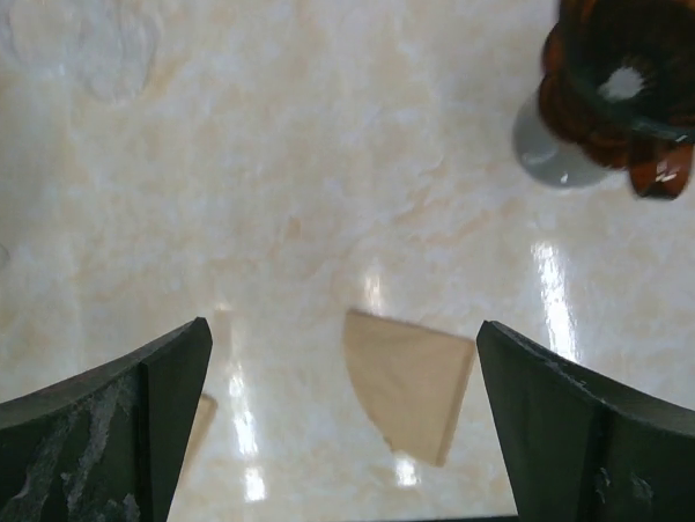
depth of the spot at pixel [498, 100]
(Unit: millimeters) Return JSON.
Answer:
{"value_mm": 381}
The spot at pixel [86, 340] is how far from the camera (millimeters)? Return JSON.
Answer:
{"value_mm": 474}
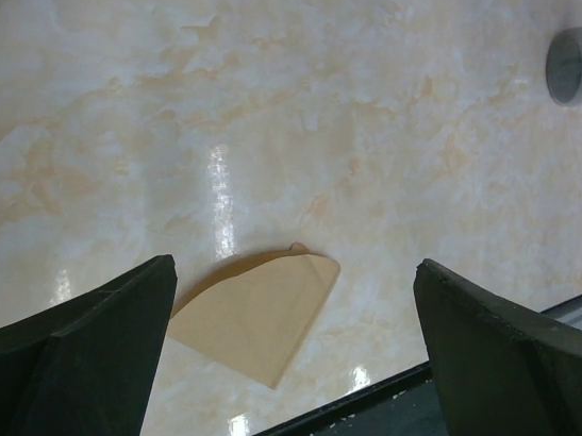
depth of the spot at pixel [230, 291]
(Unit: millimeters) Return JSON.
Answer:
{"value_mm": 288}
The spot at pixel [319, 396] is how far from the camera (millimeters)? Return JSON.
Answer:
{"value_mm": 363}
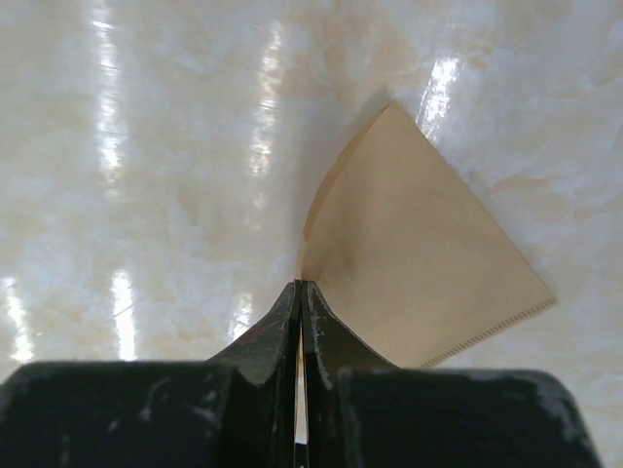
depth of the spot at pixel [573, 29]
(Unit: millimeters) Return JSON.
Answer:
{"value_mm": 120}
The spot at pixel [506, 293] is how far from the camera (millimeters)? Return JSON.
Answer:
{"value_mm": 164}
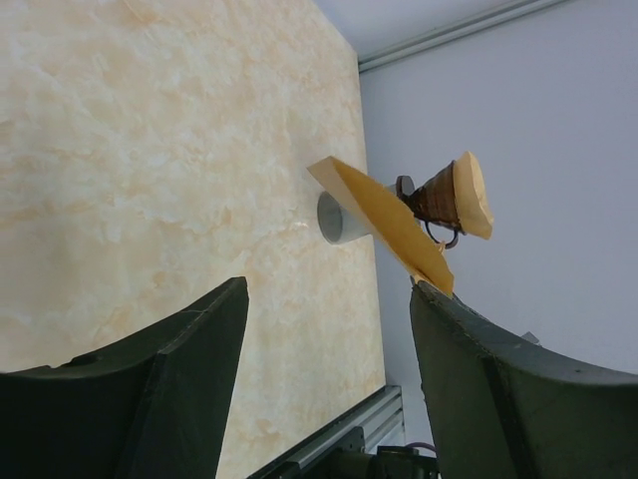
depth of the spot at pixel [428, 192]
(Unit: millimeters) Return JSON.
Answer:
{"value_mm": 535}
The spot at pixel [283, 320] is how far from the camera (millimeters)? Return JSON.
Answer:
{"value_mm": 498}
